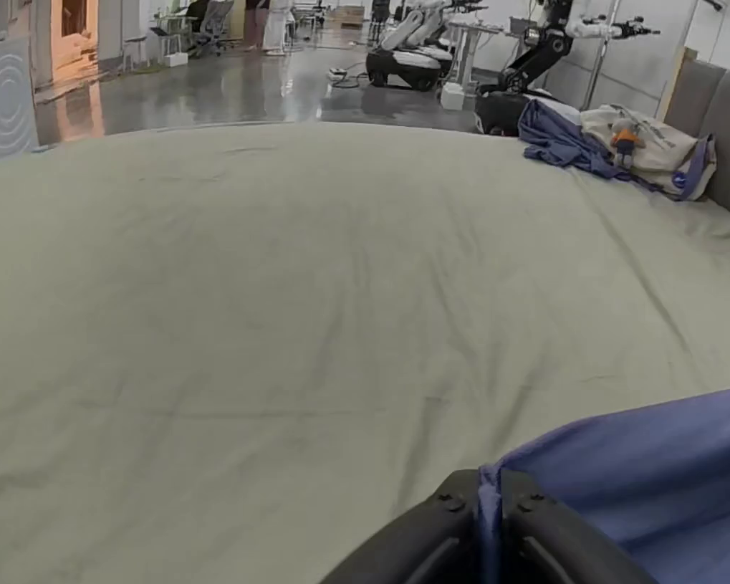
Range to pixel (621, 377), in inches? About 12.3 in
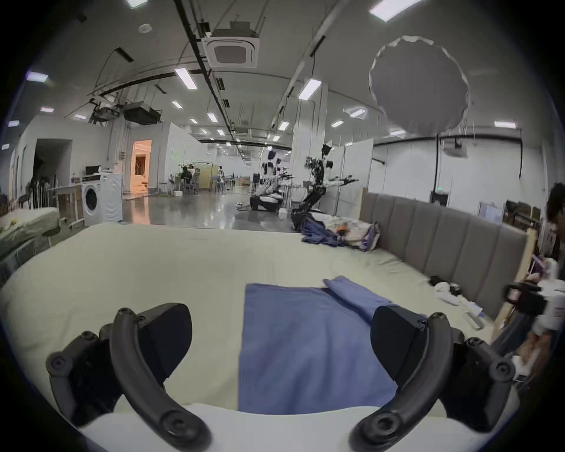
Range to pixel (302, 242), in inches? About 37.8 in
